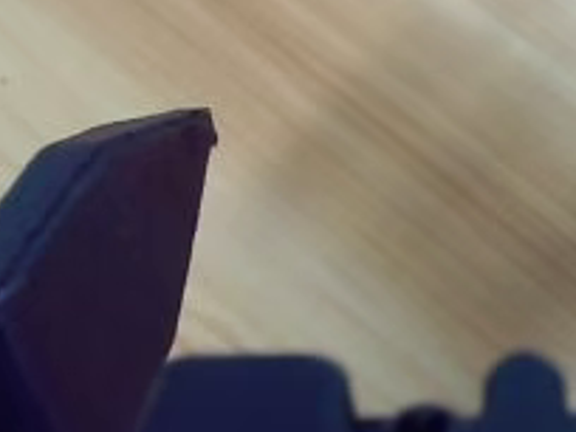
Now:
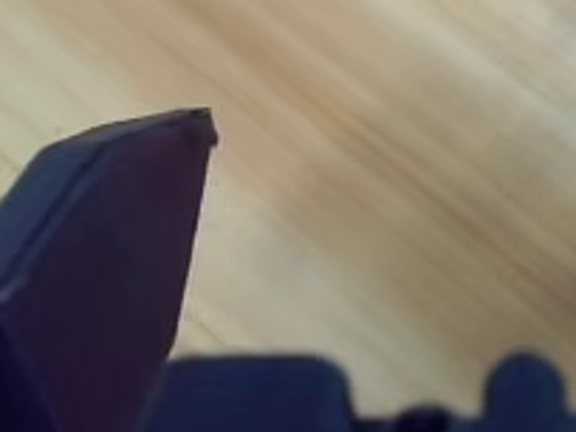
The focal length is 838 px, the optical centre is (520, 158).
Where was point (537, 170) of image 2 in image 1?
[527, 123]
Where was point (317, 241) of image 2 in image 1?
[290, 201]
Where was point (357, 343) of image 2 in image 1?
[342, 316]
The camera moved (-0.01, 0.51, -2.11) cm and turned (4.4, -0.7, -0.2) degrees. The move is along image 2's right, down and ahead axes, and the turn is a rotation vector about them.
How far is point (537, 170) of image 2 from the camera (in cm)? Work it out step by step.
In image 1: (527, 123)
Lens distortion: small
Corrected for the turn = (527, 123) rotated by (-4.4, 0.7, 0.2) degrees = (537, 187)
Disparity in y = 187 - 170 = 17 px
Pixels from centre = 187 - 158 = 29 px
Depth = (focal length * move down - pixels from centre * move ahead) / disparity = (838 * 0.51 - 29 * (-2.11)) / 17 = (427.38 - (-61.19)) / 17 = 488.57 / 17 = 28.7 cm
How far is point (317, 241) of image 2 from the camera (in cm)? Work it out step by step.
In image 1: (290, 201)
Lens distortion: small
Corrected for the turn = (290, 201) rotated by (-4.4, 0.7, 0.2) degrees = (299, 265)
Disparity in y = 265 - 241 = 24 px
Pixels from centre = 265 - 158 = 107 px
Depth = (focal length * move down - pixels from centre * move ahead) / disparity = (838 * 0.51 - 107 * (-2.11)) / 24 = (427.38 - (-225.77)) / 24 = 653.15 / 24 = 27.2 cm
